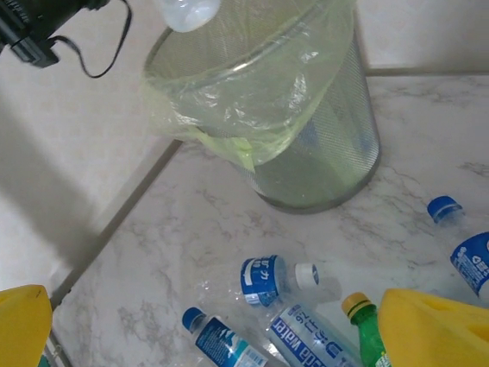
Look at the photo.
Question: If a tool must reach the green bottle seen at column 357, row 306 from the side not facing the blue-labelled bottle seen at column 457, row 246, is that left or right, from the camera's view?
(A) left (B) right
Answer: A

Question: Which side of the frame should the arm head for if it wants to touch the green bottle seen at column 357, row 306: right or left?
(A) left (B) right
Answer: B

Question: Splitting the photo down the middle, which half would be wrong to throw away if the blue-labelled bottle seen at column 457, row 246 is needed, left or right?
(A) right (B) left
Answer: A

